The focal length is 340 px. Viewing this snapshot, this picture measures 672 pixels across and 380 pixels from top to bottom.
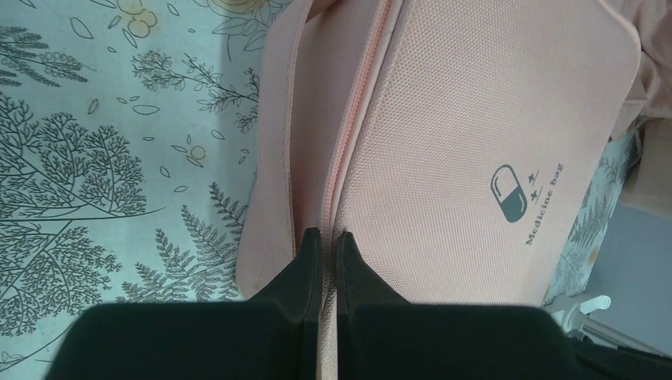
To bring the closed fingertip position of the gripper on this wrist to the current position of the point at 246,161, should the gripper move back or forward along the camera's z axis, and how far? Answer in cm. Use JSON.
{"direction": "forward", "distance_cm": 4.8}

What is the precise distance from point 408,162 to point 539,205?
0.117 m

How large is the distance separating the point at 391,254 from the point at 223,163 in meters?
0.105

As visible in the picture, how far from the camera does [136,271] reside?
0.180m

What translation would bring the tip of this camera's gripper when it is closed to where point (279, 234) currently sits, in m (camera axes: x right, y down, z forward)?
(-0.024, 0.000, 0.004)

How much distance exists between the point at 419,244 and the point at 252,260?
3.71 inches

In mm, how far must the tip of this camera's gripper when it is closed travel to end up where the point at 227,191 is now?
80

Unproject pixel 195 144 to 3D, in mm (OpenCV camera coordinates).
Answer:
(-75, -26, 179)

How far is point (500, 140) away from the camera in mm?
173

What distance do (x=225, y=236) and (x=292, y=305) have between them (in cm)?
14.3

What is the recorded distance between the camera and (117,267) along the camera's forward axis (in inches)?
6.85

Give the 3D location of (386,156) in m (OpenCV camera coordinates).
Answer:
(0.020, -0.015, 0.138)

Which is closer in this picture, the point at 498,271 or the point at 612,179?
the point at 498,271

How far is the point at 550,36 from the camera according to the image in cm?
17.2

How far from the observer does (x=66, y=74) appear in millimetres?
142

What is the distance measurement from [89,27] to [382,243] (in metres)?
0.156

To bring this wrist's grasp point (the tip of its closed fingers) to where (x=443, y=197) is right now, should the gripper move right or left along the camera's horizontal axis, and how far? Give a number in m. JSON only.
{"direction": "right", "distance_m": 0.053}

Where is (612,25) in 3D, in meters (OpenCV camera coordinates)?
(0.166, -0.101, 0.203)

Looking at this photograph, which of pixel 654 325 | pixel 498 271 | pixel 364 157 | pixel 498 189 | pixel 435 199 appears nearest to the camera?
pixel 364 157

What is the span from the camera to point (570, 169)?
221 millimetres

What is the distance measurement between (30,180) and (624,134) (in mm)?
722

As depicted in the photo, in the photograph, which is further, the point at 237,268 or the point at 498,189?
the point at 237,268

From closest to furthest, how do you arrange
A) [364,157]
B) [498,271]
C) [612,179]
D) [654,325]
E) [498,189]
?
[364,157] < [498,189] < [498,271] < [612,179] < [654,325]

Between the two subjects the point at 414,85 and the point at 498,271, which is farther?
the point at 498,271

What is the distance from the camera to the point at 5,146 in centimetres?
13.8

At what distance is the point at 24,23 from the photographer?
0.432 ft

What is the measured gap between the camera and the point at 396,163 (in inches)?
5.60
